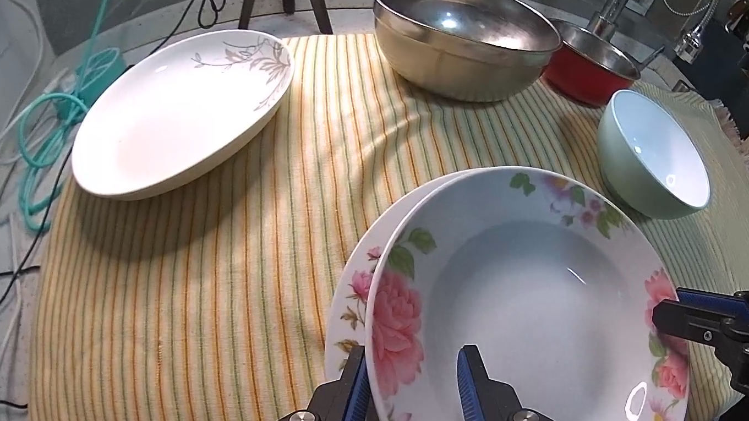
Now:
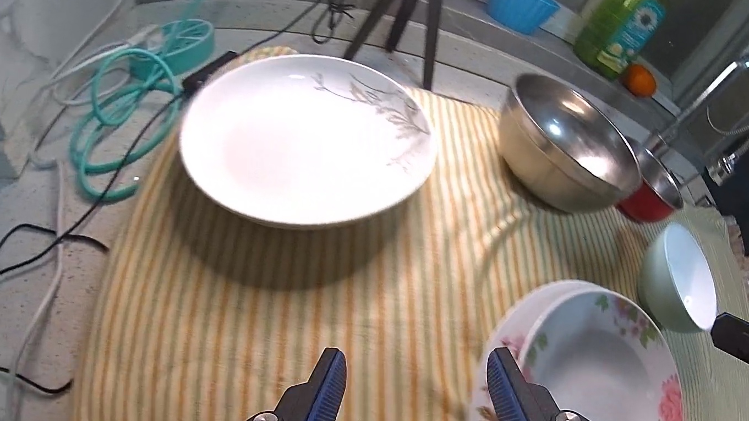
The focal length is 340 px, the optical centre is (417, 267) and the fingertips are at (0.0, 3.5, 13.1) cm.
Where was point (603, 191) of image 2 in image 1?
[511, 61]
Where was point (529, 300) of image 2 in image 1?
[409, 197]
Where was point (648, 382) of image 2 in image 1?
[623, 284]
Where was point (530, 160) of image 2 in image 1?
[413, 57]
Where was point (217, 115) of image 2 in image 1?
[104, 123]
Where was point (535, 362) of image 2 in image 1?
[413, 268]
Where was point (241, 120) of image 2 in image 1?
[127, 120]
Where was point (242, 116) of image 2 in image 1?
[128, 117]
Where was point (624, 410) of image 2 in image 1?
[595, 321]
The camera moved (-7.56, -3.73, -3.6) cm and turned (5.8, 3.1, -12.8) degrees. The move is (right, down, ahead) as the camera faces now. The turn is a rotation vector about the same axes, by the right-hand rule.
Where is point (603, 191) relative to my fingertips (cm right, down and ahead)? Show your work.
Match in image 1: (511, 61)
Lens distortion: too large to triangulate
Depth by eye ≈ 22.6 cm
Right of the camera ≈ 14.1 cm
Down from the camera ≈ -5.8 cm
From the fingertips = (right, down, depth) - fingertips = (14.1, -5.8, 22.6) - (0.0, 3.5, 13.1) = (14.1, -9.3, 9.5) cm
Would closing now pinch that exact spot? no
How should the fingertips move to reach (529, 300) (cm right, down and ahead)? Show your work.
Match in image 1: (409, 197)
Lens distortion: small
Corrected for the turn = (409, 197) rotated by (-5.8, -3.1, 12.8) degrees = (403, 230)
Parallax in x = 403 - 529 = -126 px
Pixels from centre = 403 - 417 = -14 px
Depth = (focal length × move right - pixels from centre × move ahead) / parallax = (340 × (-7.56) - (-14) × (-3.6)) / (-126) = (-2570.4 - 50.4) / (-126) = -2620.8 / (-126) = 20.8 cm
Right of the camera ≈ 7.2 cm
Down from the camera ≈ 2.1 cm
From the fingertips = (right, down, depth) - fingertips = (7.2, 2.1, 20.8) - (0.0, 3.5, 13.1) = (7.2, -1.4, 7.7) cm
Would closing now pinch that exact spot? no
